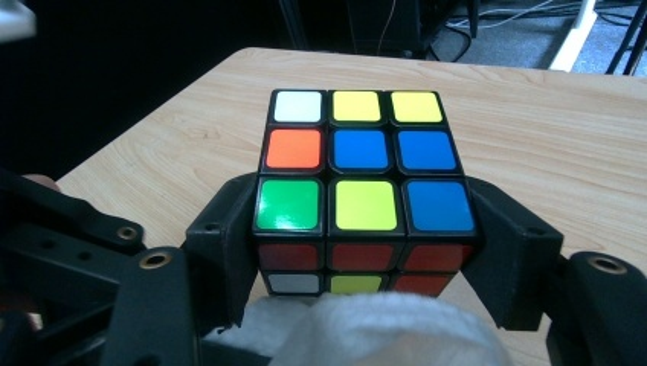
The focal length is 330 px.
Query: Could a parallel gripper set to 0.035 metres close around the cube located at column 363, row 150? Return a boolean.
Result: false
